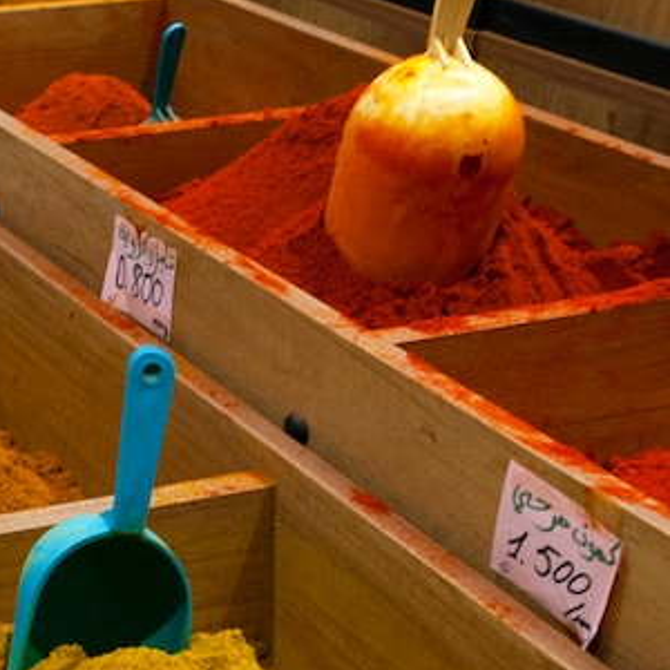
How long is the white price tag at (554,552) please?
I'd guess 0.3 feet.

